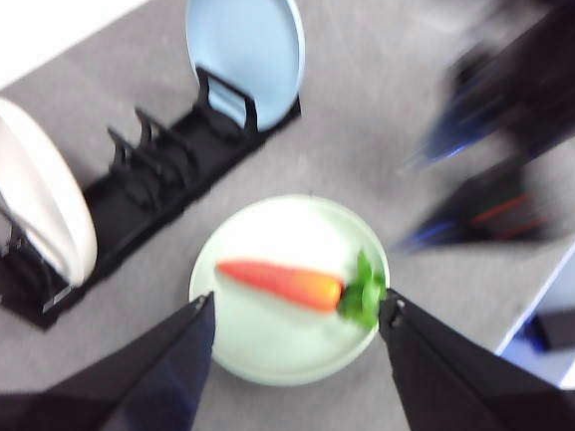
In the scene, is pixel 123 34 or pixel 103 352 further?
pixel 123 34

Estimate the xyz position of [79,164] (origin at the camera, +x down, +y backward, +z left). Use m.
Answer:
(-0.068, -0.617, 0.279)

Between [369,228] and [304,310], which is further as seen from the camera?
[369,228]

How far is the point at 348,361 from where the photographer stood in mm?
406

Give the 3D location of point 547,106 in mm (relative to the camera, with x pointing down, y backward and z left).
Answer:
(-54, -222, -129)

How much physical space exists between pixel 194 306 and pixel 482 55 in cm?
22.2

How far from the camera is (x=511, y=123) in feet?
0.784

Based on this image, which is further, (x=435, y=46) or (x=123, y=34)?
(x=123, y=34)

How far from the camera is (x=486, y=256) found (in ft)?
1.522

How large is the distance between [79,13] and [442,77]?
60.0cm

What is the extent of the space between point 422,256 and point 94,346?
1.181 ft

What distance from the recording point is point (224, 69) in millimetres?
597

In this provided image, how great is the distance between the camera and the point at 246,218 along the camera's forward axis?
0.499 meters

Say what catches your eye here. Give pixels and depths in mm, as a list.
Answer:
- carrot [283,284]: 441 mm
- plate [273,343]: 437 mm
- rack [163,178]: 551 mm

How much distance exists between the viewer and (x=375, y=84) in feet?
2.032

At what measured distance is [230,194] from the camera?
553 millimetres

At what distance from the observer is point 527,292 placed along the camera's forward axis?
43.8 centimetres

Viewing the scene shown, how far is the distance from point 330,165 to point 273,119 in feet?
0.293
